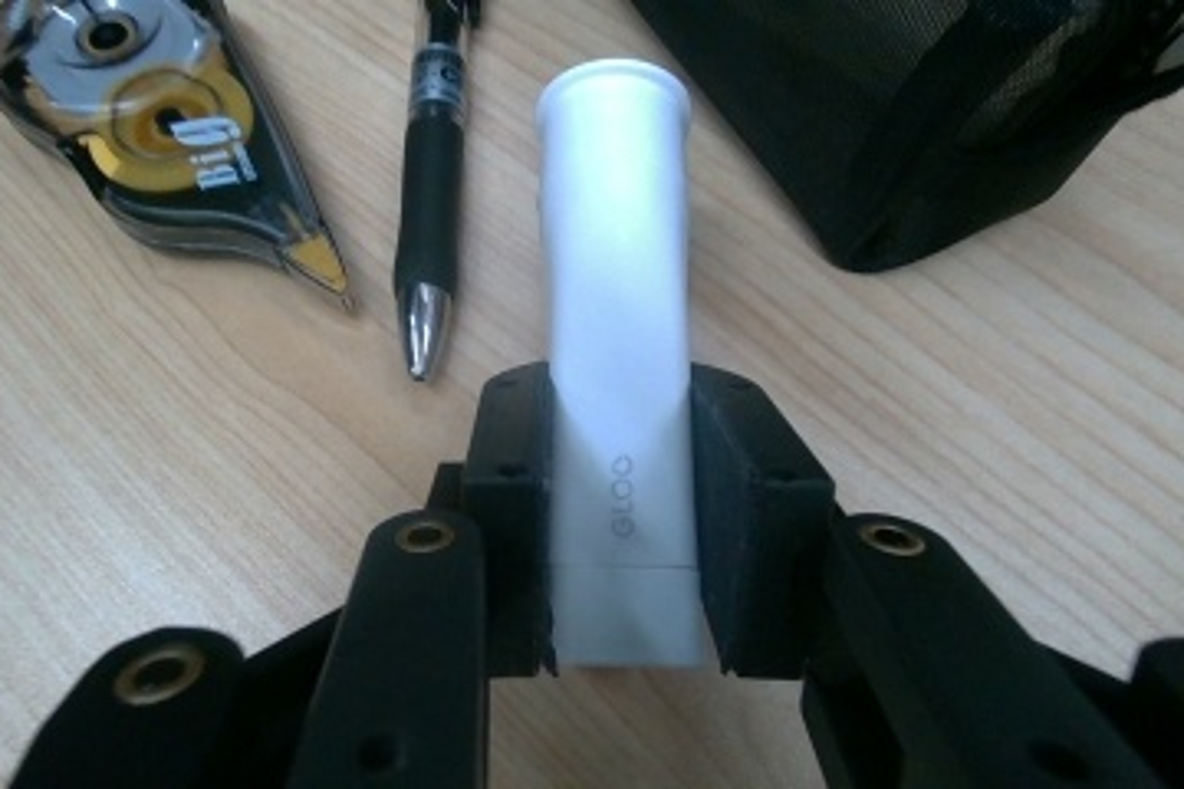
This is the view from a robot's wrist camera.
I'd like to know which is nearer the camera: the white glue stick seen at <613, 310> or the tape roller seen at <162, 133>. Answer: white glue stick
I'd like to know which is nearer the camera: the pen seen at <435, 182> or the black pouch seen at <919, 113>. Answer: black pouch
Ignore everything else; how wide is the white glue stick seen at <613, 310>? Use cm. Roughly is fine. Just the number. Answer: 2
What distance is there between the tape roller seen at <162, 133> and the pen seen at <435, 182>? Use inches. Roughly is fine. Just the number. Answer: 2
